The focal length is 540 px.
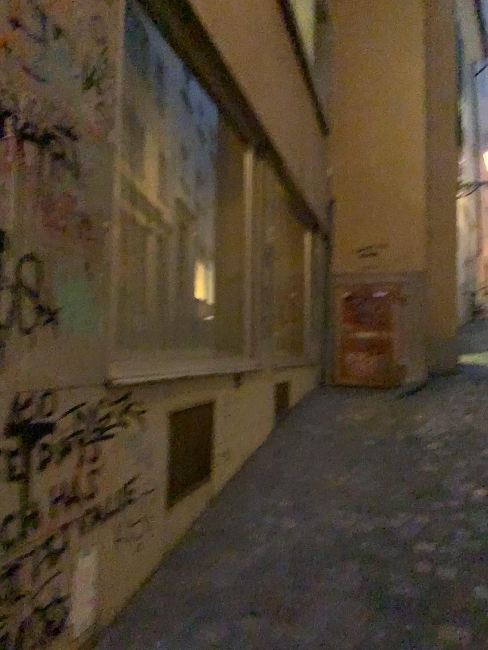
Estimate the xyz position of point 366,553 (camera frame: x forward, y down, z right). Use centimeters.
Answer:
(231, 101, 52)

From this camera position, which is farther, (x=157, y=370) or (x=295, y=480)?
(x=295, y=480)

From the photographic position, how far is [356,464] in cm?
342

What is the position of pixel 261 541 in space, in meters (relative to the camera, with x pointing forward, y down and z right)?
(2.44, 1.01, 0.08)

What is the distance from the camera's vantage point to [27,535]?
4.71 ft

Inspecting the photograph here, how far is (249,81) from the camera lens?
129 inches

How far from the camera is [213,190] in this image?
141 inches

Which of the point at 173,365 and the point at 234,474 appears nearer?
the point at 173,365

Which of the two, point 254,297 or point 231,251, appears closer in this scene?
point 231,251

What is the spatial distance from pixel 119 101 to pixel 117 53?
0.49ft

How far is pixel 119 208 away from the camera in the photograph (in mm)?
2365

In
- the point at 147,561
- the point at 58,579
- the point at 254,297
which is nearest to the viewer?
the point at 58,579

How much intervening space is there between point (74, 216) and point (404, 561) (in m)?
1.87

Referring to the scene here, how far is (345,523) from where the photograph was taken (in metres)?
2.60

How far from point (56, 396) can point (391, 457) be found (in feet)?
8.42

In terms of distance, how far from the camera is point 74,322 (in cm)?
164

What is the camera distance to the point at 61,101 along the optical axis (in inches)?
62.1

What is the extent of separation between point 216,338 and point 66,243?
191 centimetres

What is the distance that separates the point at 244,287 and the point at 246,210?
0.56 metres

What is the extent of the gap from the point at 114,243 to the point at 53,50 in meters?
0.87

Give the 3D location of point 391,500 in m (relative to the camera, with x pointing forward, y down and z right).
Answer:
(2.86, 0.96, 0.78)

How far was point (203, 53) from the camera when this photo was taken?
113 inches

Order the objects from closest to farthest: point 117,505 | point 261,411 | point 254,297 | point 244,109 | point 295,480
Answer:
point 117,505 < point 295,480 < point 244,109 < point 261,411 < point 254,297
